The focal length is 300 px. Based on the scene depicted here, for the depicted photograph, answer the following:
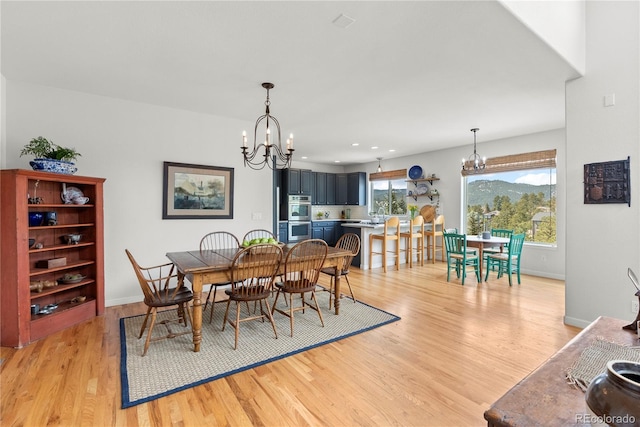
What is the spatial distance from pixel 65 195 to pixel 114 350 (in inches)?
69.6

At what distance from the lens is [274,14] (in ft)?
7.07

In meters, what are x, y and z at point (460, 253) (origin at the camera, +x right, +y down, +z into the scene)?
(2.33, 0.66, 5.02)

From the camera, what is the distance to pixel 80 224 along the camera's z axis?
3.25 meters

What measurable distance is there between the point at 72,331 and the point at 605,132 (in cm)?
553

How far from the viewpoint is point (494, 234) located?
5820 millimetres

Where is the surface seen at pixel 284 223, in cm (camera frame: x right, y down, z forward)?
(-85, 24, 728)

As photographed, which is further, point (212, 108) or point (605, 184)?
point (212, 108)

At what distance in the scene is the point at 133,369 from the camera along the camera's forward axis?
228 centimetres

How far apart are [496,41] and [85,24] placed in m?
3.21

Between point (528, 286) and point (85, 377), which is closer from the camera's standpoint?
point (85, 377)

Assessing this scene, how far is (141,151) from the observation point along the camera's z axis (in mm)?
3934

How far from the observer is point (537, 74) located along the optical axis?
10.0 feet

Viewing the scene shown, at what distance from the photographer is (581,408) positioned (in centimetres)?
66

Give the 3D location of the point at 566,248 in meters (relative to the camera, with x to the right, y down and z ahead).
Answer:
(2.60, 0.37, 3.20)

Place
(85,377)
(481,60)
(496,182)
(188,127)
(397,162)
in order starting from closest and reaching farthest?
(85,377) < (481,60) < (188,127) < (496,182) < (397,162)

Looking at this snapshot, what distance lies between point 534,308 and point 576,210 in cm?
133

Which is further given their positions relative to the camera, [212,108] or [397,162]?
[397,162]

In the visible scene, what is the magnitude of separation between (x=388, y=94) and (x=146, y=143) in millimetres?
3149

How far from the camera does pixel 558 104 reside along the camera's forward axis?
3959 millimetres

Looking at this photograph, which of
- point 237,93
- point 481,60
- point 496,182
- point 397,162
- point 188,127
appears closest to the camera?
point 481,60

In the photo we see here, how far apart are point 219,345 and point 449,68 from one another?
337 cm

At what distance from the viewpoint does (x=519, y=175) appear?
5820mm
